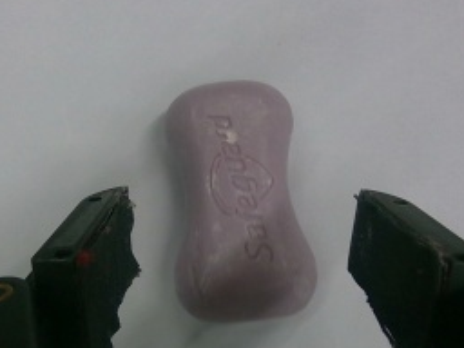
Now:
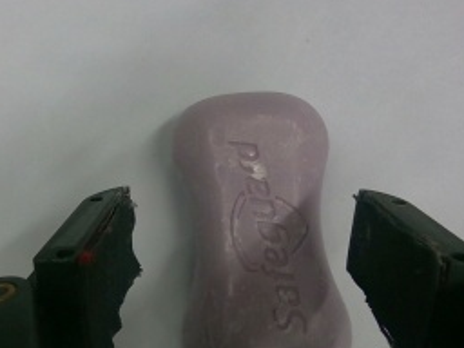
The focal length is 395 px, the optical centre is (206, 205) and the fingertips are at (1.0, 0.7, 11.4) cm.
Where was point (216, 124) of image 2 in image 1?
[197, 103]
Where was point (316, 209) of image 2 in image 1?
[281, 167]
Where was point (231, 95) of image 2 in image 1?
[212, 83]
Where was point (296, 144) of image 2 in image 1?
[262, 115]
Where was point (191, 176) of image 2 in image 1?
[178, 145]
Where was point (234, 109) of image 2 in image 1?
[212, 92]
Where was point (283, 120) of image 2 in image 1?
[251, 98]
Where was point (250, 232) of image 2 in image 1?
[225, 183]
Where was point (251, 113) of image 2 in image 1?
[225, 93]
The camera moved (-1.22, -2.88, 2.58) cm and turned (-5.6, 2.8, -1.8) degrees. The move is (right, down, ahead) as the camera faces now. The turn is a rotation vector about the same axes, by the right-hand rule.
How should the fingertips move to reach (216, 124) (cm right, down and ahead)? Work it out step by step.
Same point in image 1: (197, 103)
Lens distortion: small
With the camera's turn undone = (197, 103) rotated by (5.6, -2.8, 1.8) degrees = (181, 60)
Shift in y = 60 - 124 = -64 px
Pixels from centre = 60 - 205 = -145 px
Depth = (focal length * move down - pixels from centre * move ahead) / shift = (395 * (-2.88) - (-145) * 2.58) / (-64) = (-1137.6 - (-374.1)) / (-64) = -763.5 / (-64) = 11.9 cm
Right of the camera = (x - centre x) * depth / focal length = (216 - 206) * 11.9 / 395 = 0.3 cm
Down from the camera = (y - centre y) * depth / focal length = (124 - 205) * 11.9 / 395 = -2.4 cm
From the fingertips = (right, down, depth) - fingertips = (0.3, -2.4, 11.9) - (1.0, 0.7, 11.4) = (-0.7, -3.1, 0.5) cm
Between the fingers? no
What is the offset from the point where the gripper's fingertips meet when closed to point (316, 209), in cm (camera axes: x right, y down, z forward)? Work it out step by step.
Same point in image 1: (281, 167)
Lens distortion: small
With the camera's turn undone = (281, 167) rotated by (5.6, -2.8, 1.8) degrees = (264, 130)
Shift in y = 130 - 209 = -79 px
Pixels from centre = 130 - 205 = -75 px
Depth = (focal length * move down - pixels from centre * move ahead) / shift = (395 * (-2.88) - (-75) * 2.58) / (-79) = (-1137.6 - (-193.5)) / (-79) = -944.1 / (-79) = 12.0 cm
Right of the camera = (x - centre x) * depth / focal length = (316 - 206) * 12.0 / 395 = 3.3 cm
Down from the camera = (y - centre y) * depth / focal length = (209 - 205) * 12.0 / 395 = 0.1 cm
From the fingertips = (right, down, depth) - fingertips = (3.3, 0.1, 12.0) - (1.0, 0.7, 11.4) = (2.3, -0.6, 0.6) cm
Between the fingers? maybe
